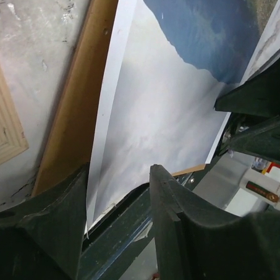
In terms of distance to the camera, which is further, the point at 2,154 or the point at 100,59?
the point at 100,59

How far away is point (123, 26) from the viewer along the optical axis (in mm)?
130

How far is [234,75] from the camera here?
12.35 inches

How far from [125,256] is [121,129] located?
0.20 meters

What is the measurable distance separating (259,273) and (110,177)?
161mm

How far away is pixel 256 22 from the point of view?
292 millimetres

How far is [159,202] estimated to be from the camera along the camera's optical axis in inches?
3.73

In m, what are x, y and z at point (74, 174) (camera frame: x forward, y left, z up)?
(0.121, 0.033, -0.017)

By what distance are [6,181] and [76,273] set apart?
59mm

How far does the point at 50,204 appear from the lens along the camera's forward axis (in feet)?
0.27

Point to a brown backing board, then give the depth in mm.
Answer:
(72, 112), 132 mm

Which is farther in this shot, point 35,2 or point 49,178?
point 49,178

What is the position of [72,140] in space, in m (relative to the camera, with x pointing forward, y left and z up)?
(0.141, 0.040, 0.000)

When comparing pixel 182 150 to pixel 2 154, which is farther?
pixel 182 150

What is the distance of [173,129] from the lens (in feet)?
0.79

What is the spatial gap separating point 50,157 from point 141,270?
32.1 cm

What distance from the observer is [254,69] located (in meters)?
0.40

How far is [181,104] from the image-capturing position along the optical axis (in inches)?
9.05
